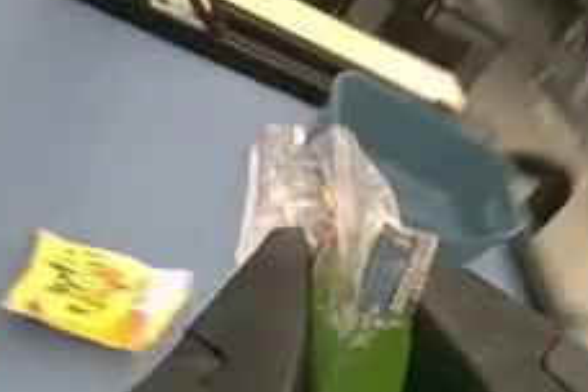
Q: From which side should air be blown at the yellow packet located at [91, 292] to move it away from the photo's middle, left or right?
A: right
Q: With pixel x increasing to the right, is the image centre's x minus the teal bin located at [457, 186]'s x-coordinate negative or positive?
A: negative
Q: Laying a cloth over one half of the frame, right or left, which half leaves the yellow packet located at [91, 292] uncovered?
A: right
